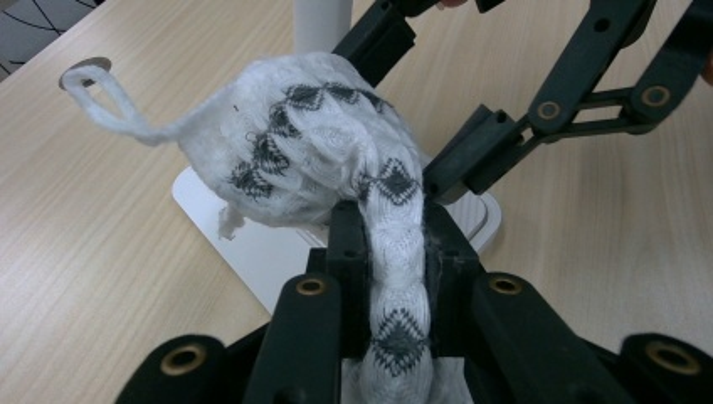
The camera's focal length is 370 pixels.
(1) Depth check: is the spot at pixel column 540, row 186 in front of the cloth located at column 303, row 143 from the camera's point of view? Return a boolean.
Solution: False
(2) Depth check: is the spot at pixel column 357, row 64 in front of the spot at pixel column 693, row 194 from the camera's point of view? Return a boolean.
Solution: True
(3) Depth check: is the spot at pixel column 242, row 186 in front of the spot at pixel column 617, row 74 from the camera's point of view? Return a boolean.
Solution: True
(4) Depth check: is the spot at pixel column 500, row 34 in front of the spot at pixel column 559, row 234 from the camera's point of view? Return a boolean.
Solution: False
